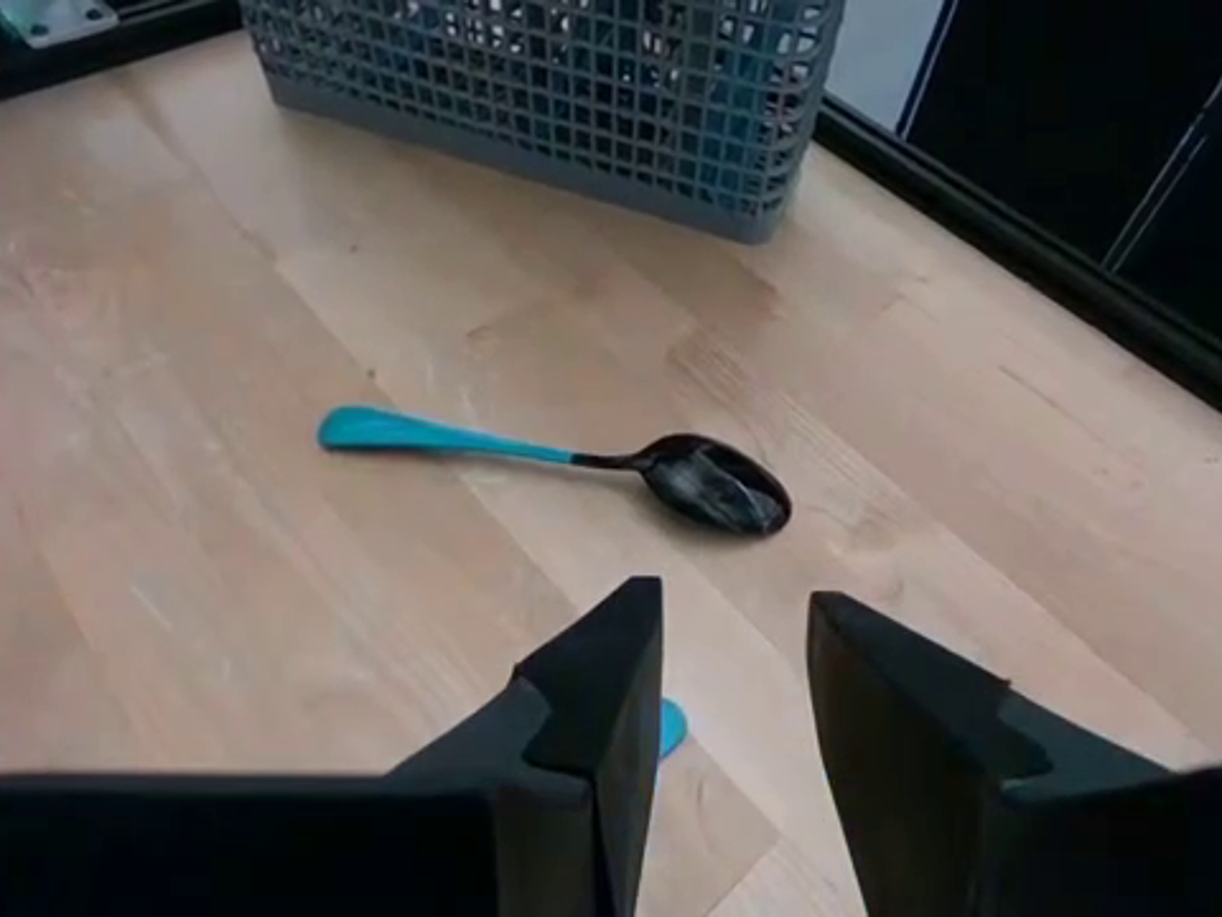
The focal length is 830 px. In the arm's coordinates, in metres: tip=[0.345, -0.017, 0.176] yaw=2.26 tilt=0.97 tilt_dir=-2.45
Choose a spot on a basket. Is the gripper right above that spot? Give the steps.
Basket: at (635, 100)
Where the gripper would land: (697, 861)
Offset right in the image ≈ -0.026 m
Offset up in the image ≈ 0.324 m
Image right, in the arm's axes = (cos(yaw), sin(yaw)) = (cos(2.26), sin(2.26)) = (-0.636, 0.772)
Image up, in the arm's axes = (-sin(yaw), cos(yaw)) = (-0.772, -0.636)
Move = offset right × image right + offset up × image up = -0.026 × (-0.636, 0.772) + 0.324 × (-0.772, -0.636) = (-0.234, -0.226) m
Target = tip + move = (0.345, -0.017) + (-0.234, -0.226) = (0.111, -0.243) m
Distance to move = √((-0.234)² + (-0.226)²) = 0.325 m
Lined up (within 0.02 m)? 0.325 ≥ 0.02, so no
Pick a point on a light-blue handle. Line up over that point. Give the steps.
Light-blue handle: at (357, 429)
Where the gripper would land: (697, 861)
Offset right in the image ≈ -0.139 m
Offset up in the image ≈ 0.161 m
Image right, in the arm's axes = (cos(yaw), sin(yaw)) = (cos(2.26), sin(2.26)) = (-0.636, 0.772)
Image up, in the arm's axes = (-sin(yaw), cos(yaw)) = (-0.772, -0.636)
Move = offset right × image right + offset up × image up = -0.139 × (-0.636, 0.772) + 0.161 × (-0.772, -0.636) = (-0.036, -0.210) m
Target = tip + move = (0.345, -0.017) + (-0.036, -0.210) = (0.309, -0.227) m
Distance to move = √((-0.036)² + (-0.210)²) = 0.213 m
Lined up before moving (within 0.02 m)? 0.213 ≥ 0.02, so no
